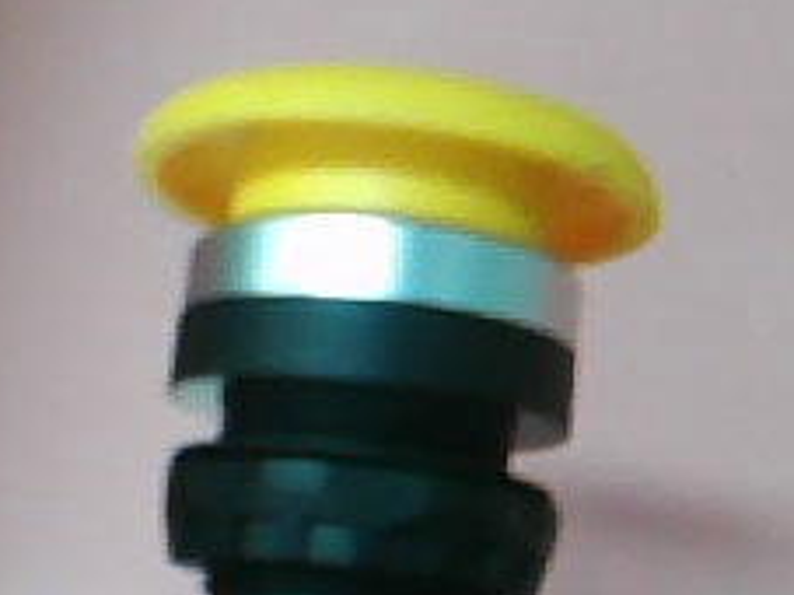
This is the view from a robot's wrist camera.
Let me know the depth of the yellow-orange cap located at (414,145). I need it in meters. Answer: 0.106 m
